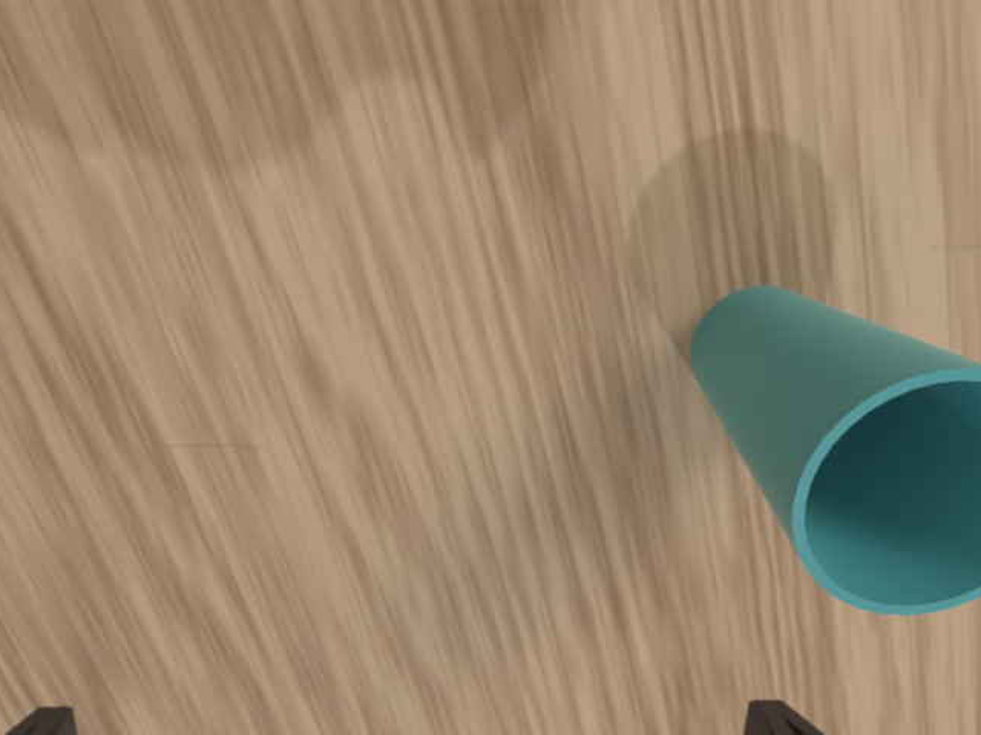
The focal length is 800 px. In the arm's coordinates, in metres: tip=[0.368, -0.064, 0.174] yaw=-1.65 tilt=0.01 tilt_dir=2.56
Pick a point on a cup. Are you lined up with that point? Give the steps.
Cup: pixel (903, 469)
Where the gripper would land: (417, 343)
Gap right in the picture ~ 0.147 m
Gap up in the picture ~ -0.016 m
Picture right, in the arm's axes = (cos(yaw), sin(yaw)) = (cos(-1.65), sin(-1.65)) = (-0.079, -0.997)
Picture up, in the arm's axes = (-sin(yaw), cos(yaw)) = (0.997, -0.079)
Move = gap right * picture right + gap up * picture up = 0.147 * (-0.079, -0.997) + (-0.016) * (0.997, -0.079) = (-0.028, -0.145) m
Target = tip + move = (0.368, -0.064) + (-0.028, -0.145) = (0.340, -0.209) m
Distance to move = sqrt((-0.028)**2 + (-0.145)**2) = 0.148 m
Lined up (within 0.02 m)? 0.148 >= 0.02, so no
